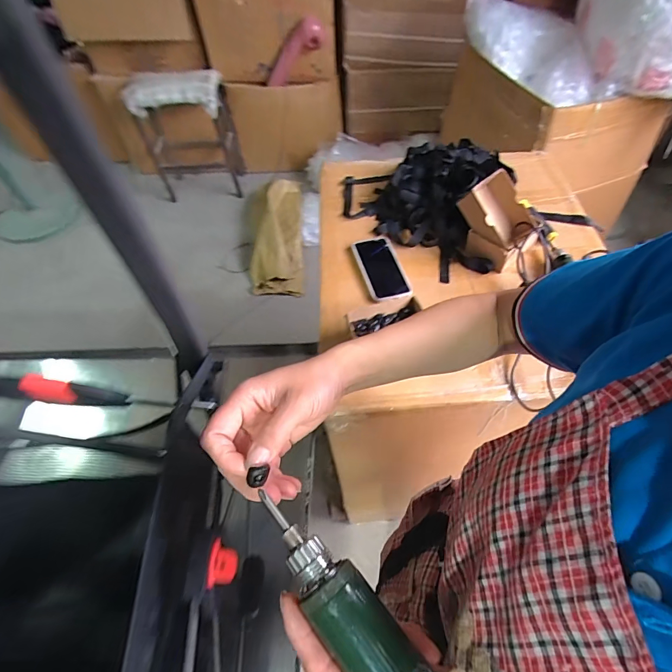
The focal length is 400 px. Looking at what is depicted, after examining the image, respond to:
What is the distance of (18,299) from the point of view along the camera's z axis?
188.2cm

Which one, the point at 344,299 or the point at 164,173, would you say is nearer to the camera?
the point at 344,299

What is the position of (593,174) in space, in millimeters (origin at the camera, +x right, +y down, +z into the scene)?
(961, -597, 1404)

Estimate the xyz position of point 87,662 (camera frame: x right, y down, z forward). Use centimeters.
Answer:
(-26.0, 35.0, 44.3)

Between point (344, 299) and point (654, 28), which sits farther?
point (654, 28)

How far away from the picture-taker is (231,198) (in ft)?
7.526

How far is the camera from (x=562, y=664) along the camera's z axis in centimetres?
17.5

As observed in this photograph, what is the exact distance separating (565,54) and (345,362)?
1.684 metres

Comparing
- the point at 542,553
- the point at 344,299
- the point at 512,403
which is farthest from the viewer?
the point at 344,299

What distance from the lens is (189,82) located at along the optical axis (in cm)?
180.0

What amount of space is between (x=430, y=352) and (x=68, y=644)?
1.644ft

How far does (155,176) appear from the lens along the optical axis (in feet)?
7.731

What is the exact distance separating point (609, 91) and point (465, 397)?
1.300 metres

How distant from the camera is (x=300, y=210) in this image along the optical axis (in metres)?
2.008

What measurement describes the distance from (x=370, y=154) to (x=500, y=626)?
2.308 metres

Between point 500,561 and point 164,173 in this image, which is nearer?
point 500,561

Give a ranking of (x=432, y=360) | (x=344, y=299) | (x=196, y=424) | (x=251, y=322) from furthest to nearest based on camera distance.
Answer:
(x=251, y=322)
(x=344, y=299)
(x=196, y=424)
(x=432, y=360)

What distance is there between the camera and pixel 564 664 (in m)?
0.174

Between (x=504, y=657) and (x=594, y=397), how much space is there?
0.516 feet

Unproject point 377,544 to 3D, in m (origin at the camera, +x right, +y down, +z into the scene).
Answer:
(0.145, 0.690, 1.270)

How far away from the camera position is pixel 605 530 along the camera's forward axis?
16.9cm

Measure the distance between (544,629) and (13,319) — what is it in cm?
224.4

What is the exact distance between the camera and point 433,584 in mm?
363
